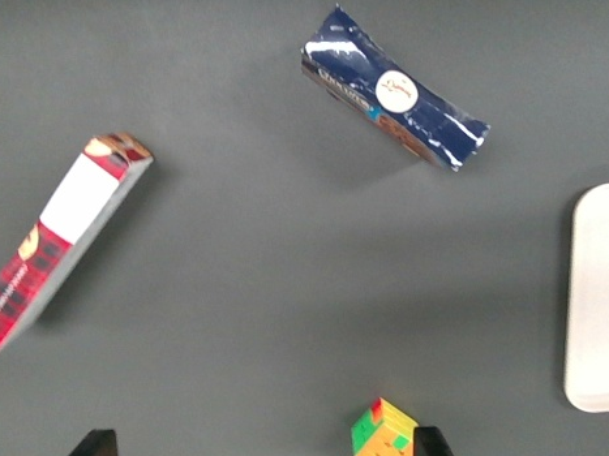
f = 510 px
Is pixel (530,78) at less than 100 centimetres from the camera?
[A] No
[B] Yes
B
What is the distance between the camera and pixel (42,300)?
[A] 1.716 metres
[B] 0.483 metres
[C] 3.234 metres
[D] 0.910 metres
B
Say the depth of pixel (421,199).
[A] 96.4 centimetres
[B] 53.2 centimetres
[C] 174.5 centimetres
B
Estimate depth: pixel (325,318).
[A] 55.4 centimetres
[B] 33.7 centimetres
A
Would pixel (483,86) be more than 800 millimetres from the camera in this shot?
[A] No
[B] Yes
A
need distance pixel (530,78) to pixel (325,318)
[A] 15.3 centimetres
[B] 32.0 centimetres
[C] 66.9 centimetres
B
